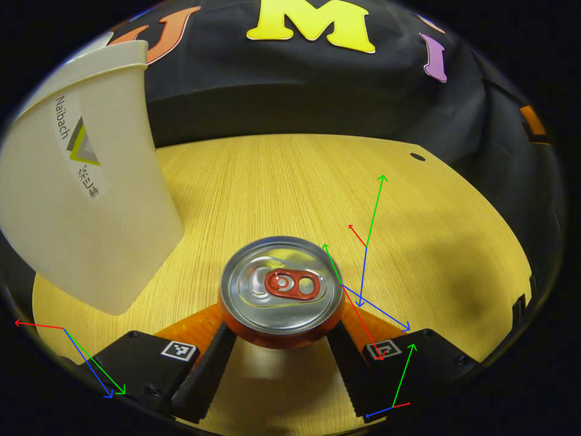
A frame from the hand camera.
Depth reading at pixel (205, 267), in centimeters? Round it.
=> It's about 18cm away.
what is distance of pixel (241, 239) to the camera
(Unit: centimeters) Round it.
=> Pixel (241, 239) sits about 21cm away.
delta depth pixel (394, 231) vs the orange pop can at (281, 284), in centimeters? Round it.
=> Around 14cm, I think.
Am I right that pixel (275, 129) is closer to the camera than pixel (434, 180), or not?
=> no
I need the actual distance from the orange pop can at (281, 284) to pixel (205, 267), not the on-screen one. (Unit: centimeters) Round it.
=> ~13cm
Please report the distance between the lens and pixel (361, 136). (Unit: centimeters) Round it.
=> About 51cm.
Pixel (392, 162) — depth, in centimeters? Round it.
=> It's about 40cm away.
